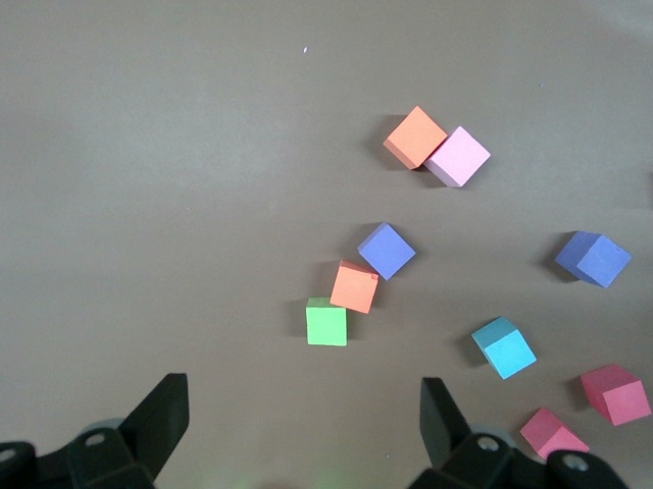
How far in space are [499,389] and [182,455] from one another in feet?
1.87

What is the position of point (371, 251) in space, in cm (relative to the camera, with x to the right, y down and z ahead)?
(6.1, 0.3, 57.5)

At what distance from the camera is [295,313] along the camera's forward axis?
0.66m

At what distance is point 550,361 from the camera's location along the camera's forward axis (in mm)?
660

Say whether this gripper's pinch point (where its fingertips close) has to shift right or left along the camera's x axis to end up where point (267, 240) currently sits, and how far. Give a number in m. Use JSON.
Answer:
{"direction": "left", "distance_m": 0.090}

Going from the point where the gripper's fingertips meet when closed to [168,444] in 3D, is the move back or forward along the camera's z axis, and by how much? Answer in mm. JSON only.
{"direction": "back", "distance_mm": 29}

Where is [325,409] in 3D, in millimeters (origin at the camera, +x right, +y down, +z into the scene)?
(-6, 277, 681)

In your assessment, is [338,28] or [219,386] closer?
[338,28]

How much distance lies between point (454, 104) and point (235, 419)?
0.64 metres

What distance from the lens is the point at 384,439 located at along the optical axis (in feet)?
2.25

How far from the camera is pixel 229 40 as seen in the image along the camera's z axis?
0.59 metres

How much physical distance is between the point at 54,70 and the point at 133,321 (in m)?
0.41

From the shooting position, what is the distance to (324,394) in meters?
0.68

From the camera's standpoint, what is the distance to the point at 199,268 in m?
0.65

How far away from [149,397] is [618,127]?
2.393 feet

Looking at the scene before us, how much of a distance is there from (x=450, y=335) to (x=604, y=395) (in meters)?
0.24

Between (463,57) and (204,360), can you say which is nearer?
(463,57)

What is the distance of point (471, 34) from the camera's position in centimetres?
58.6

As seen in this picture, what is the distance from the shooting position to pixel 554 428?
0.62 meters

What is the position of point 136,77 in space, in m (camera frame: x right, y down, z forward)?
(-0.299, -0.264, 0.605)

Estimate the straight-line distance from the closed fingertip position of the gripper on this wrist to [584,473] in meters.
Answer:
0.10

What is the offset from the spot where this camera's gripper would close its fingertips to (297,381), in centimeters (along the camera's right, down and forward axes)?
(-4.5, 16.5, 51.1)

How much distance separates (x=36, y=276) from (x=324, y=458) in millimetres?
584

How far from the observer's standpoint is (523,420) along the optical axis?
2.219ft
